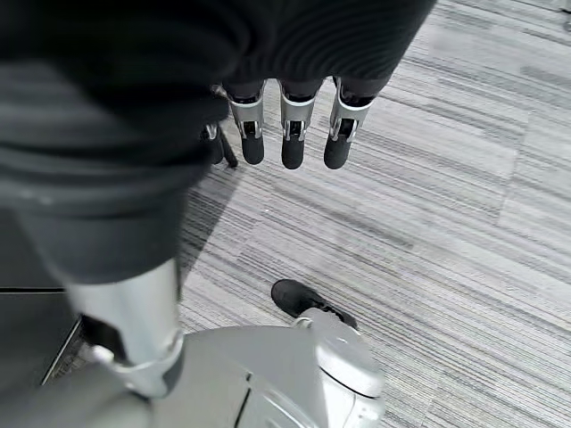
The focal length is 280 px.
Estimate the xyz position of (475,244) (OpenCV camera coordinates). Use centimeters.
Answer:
(40.5, 3.3, 56.4)

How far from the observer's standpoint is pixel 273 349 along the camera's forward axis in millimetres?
160

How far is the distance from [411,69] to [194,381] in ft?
2.69

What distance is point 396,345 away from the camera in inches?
21.10

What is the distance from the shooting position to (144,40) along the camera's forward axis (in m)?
0.05

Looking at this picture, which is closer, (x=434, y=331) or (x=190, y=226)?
(x=434, y=331)

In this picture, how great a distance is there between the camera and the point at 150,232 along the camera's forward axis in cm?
6.8

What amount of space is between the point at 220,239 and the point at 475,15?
2.789 feet

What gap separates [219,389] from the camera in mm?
113

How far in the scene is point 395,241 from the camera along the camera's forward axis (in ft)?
1.92

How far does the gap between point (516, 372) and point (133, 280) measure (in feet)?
2.23

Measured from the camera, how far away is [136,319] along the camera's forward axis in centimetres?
8.0

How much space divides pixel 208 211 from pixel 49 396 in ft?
1.97

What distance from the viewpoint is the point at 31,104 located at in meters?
0.05

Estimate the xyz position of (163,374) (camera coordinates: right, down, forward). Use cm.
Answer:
(-3.5, 4.8, 9.2)

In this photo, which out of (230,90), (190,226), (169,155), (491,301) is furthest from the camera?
(190,226)

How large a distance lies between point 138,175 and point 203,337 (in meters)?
0.09

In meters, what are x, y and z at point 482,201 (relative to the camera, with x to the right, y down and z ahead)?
(0.434, -0.056, 0.585)

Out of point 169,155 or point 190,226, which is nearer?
point 169,155

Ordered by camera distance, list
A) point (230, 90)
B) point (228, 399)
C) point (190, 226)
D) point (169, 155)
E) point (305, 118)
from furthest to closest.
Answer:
point (190, 226), point (305, 118), point (230, 90), point (228, 399), point (169, 155)

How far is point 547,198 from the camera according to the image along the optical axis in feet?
1.87

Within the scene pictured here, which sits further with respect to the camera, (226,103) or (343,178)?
(343,178)

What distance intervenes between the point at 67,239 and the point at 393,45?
0.10 m
